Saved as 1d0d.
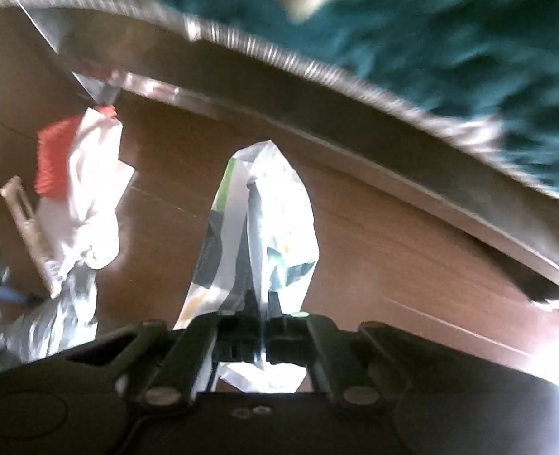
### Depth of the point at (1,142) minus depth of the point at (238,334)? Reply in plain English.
0.196 m more distance.

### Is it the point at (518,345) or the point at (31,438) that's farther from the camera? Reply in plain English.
The point at (518,345) sits farther back.

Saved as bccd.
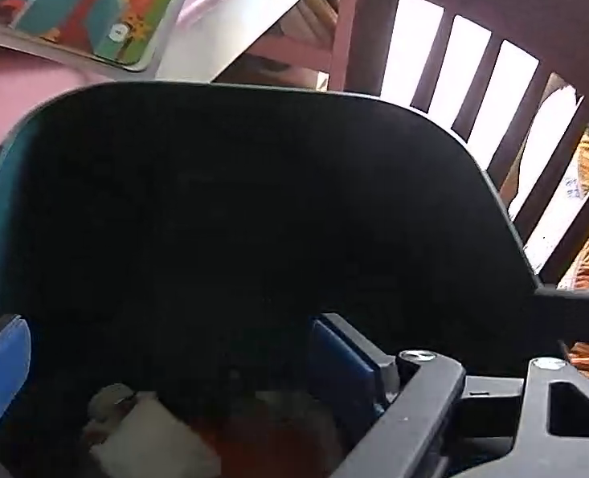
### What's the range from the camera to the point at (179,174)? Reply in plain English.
Estimated at 0.327 m.

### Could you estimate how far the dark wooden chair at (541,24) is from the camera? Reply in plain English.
0.468 m.

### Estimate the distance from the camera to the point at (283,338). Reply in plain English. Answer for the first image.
Roughly 0.098 m from the viewpoint.

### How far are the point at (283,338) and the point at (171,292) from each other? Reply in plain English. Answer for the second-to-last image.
My estimate is 0.214 m.

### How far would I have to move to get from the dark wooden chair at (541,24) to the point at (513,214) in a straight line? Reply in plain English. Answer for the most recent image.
Somewhere around 0.176 m.

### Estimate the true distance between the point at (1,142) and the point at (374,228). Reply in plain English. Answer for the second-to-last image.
About 0.433 m, straight-line.

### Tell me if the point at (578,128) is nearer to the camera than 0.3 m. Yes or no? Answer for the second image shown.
No

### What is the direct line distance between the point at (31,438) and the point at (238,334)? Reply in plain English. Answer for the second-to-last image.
They're about 0.068 m apart.

